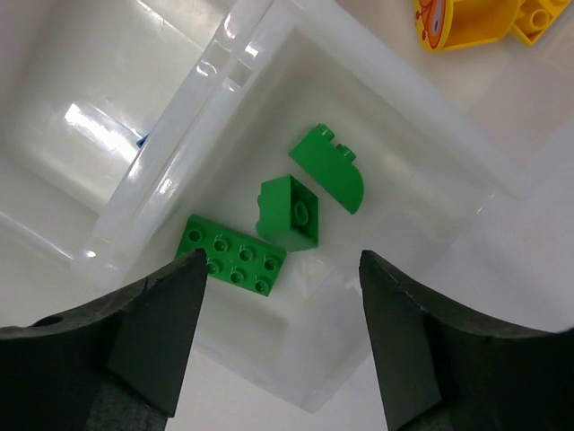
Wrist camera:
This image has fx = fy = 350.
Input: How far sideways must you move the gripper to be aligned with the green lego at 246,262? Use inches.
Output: Looks like 1 in to the left.
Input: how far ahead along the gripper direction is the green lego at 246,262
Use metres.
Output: 0.03 m along the approach axis.
